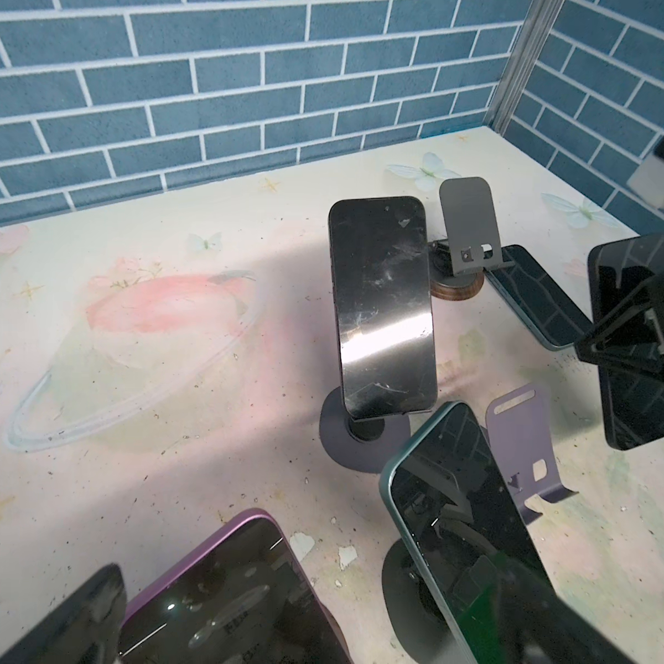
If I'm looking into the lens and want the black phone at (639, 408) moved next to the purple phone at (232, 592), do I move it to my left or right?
right

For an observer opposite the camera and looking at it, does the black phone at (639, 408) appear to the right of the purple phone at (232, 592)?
no

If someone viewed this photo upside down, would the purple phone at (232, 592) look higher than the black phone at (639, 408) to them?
yes

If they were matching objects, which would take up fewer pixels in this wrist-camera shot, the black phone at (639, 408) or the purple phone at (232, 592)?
the black phone

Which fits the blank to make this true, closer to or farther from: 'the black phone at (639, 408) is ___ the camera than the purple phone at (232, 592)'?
farther from

